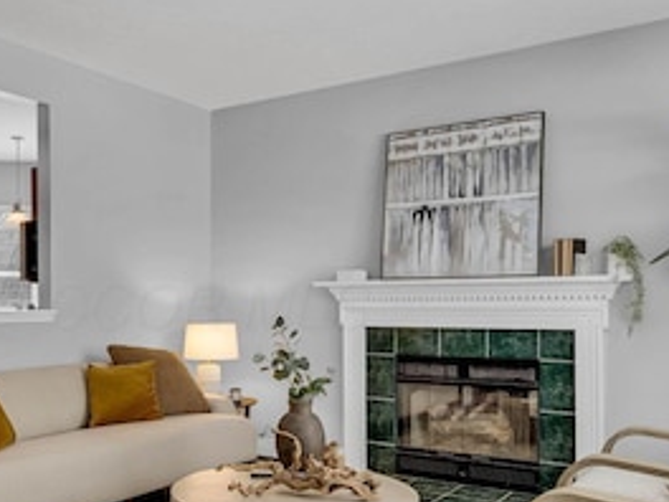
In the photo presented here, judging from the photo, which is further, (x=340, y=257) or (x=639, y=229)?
(x=340, y=257)

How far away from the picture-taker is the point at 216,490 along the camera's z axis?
10.4 feet

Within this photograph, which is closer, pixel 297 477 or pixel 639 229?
pixel 297 477

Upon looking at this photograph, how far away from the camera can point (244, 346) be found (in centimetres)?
607

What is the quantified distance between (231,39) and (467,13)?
1338 mm

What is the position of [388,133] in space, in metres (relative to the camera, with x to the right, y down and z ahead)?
(0.34, -0.80, 5.62)

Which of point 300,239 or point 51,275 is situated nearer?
point 51,275

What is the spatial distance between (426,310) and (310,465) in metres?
2.25

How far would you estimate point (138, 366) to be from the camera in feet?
15.0

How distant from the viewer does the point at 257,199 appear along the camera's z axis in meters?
6.11

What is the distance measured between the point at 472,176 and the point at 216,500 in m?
2.99

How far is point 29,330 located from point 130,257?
3.36 ft

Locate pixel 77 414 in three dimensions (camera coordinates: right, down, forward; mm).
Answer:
(-1484, 940, 4291)

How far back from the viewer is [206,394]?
5363mm

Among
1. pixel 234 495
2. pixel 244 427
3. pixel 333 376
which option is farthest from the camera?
pixel 333 376

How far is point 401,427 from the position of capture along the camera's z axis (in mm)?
5444

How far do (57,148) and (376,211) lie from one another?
2.22 meters

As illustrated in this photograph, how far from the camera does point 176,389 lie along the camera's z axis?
4751mm

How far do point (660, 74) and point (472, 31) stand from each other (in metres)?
1.05

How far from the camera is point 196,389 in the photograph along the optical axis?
4.84 m

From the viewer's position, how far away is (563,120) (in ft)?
16.6

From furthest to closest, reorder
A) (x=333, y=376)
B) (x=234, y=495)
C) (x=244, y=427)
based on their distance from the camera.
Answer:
1. (x=333, y=376)
2. (x=244, y=427)
3. (x=234, y=495)

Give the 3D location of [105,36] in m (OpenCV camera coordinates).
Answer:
(-1.37, -1.26, 4.59)
